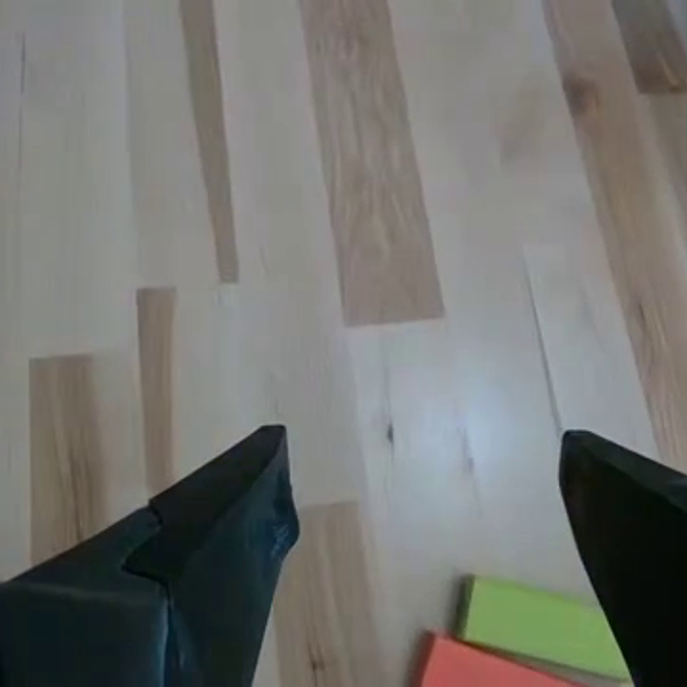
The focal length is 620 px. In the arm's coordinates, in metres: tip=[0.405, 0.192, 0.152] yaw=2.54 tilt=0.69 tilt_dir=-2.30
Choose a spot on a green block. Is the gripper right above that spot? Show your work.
Green block: at (544, 626)
Going straight down, the gripper lands at: (363, 512)
Error right in the image ≈ 0.070 m
Error up in the image ≈ -0.043 m
Image right, in the arm's axes = (cos(yaw), sin(yaw)) = (cos(2.54), sin(2.54)) = (-0.824, 0.566)
Image up, in the arm's axes = (-sin(yaw), cos(yaw)) = (-0.566, -0.824)
Move = error right × image right + error up × image up = 0.070 × (-0.824, 0.566) + (-0.043) × (-0.566, -0.824) = (-0.033, 0.075) m
Goal = tip + move = (0.405, 0.192) + (-0.033, 0.075) = (0.372, 0.267) m
Distance to move = √((-0.033)² + 0.075²) = 0.082 m
Lined up (within 0.02 m)? 0.082 ≥ 0.02, so no
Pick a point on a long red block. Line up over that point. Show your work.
Long red block: at (451, 659)
Going straight down, the gripper lands at: (363, 512)
Error right in the image ≈ 0.032 m
Error up in the image ≈ -0.053 m
Image right, in the arm's axes = (cos(yaw), sin(yaw)) = (cos(2.54), sin(2.54)) = (-0.824, 0.566)
Image up, in the arm's axes = (-sin(yaw), cos(yaw)) = (-0.566, -0.824)
Move = error right × image right + error up × image up = 0.032 × (-0.824, 0.566) + (-0.053) × (-0.566, -0.824) = (0.004, 0.062) m
Goal = tip + move = (0.405, 0.192) + (0.004, 0.062) = (0.409, 0.254) m
Distance to move = √(0.004² + 0.062²) = 0.062 m
Lined up before moving (within 0.02 m)? 0.062 ≥ 0.02, so no
